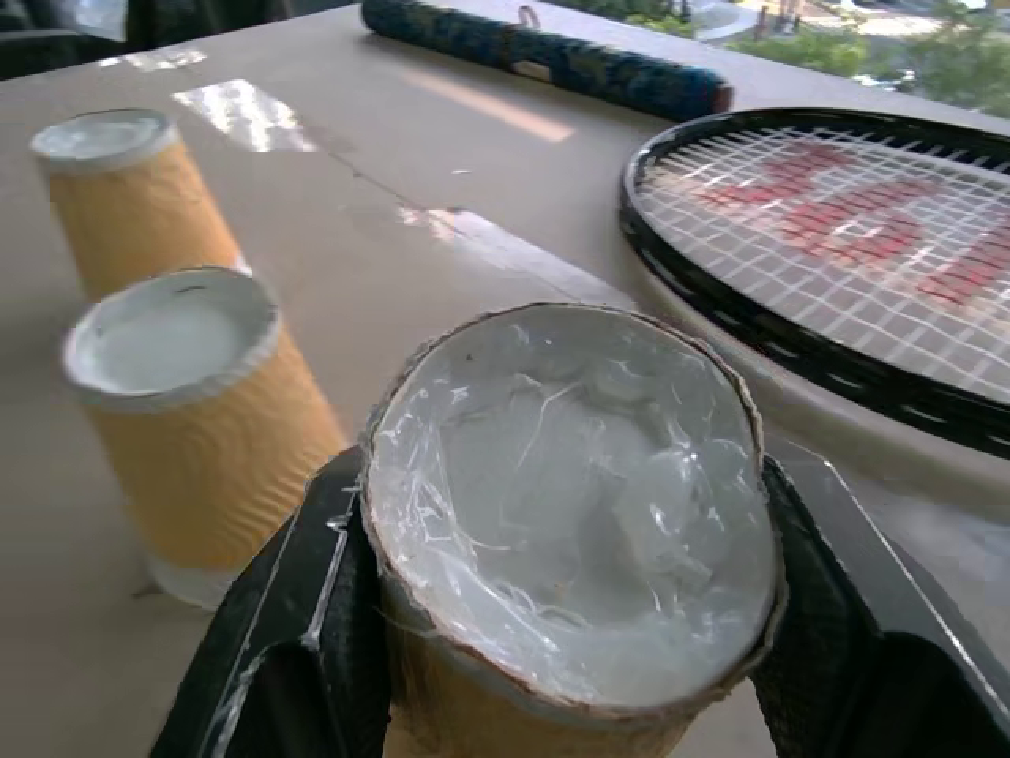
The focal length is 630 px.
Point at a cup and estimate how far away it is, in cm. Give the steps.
Location: (134, 209)
Endpoints: (63, 229), (200, 176)
Size in pixels = sqrt((200 - 63)**2 + (229 - 176)**2) = 147 px
True size ~ 5.8 cm
Depth = focal length * true size / size in pixels = 630 * 5.8 / 147 = 24.9 cm
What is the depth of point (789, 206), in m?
0.348
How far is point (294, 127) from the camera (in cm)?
46.4
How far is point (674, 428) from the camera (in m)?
0.079
